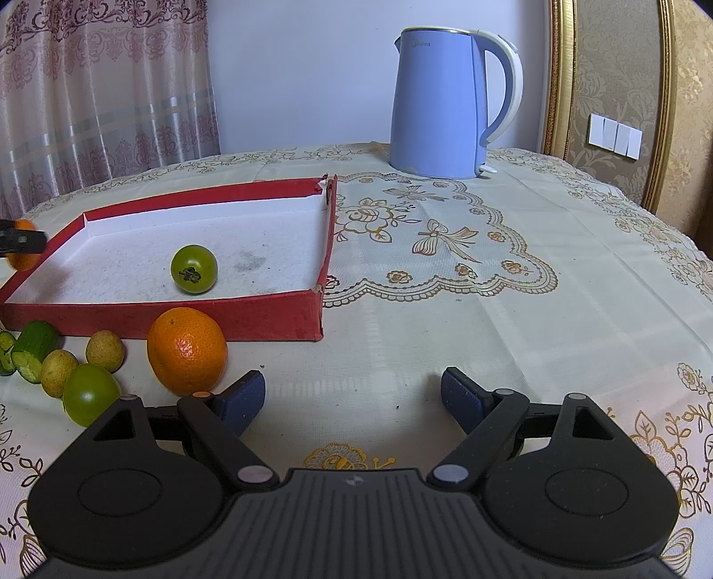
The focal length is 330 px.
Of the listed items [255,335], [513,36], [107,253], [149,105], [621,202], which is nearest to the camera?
[255,335]

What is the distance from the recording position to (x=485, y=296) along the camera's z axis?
216 millimetres

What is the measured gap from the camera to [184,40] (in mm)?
873

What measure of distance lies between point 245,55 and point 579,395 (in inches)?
53.21

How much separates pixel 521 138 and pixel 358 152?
59.6 cm

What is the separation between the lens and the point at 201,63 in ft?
3.218

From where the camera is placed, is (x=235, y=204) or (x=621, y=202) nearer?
(x=235, y=204)

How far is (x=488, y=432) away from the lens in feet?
0.228

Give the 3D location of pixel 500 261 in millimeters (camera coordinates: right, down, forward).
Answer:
(120, -29, 255)

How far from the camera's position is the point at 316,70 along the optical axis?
0.931 metres

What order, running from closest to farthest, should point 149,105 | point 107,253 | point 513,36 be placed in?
point 107,253
point 513,36
point 149,105

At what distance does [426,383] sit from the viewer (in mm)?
159

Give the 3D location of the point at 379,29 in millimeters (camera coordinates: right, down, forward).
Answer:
(78, -828, 790)

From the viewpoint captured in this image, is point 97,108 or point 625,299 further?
point 97,108

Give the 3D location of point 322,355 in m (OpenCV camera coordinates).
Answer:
(-0.017, 0.032, 0.177)

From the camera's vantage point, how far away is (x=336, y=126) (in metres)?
1.035

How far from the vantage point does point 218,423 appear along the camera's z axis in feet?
0.240

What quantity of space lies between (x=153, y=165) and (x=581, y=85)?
1.389 m

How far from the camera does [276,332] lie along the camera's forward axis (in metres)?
0.178

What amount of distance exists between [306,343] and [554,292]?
18.3cm

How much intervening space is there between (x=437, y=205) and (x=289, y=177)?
0.213 metres

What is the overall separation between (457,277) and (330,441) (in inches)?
6.00

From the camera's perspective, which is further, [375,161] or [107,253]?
[375,161]
